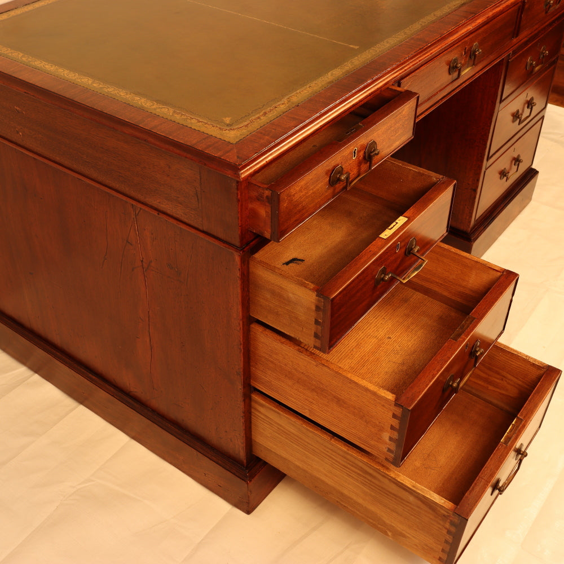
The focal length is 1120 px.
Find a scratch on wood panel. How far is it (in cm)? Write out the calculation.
Position in the image: (146, 290)
Opposite edges: (131, 204), (155, 390)
Size in pixels = √((155 - 131)² + (390 - 204)²) = 188 px
Physical size ≈ 33.5 cm
Depth = focal length · physical size / size in pixels = 1120 · 33.5 / 188 = 199.6 cm
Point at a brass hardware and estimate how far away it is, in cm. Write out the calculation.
Position in the image: (412, 272)
Opposite edges: (377, 285), (419, 249)
Size in pixels = √((419 - 377)² + (285 - 249)²) = 55 px
Physical size ≈ 10.0 cm
Depth = focal length · physical size / size in pixels = 1120 · 10.0 / 55 = 203.6 cm
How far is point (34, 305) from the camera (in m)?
2.38
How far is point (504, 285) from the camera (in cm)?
208.4
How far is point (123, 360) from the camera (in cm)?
225.0
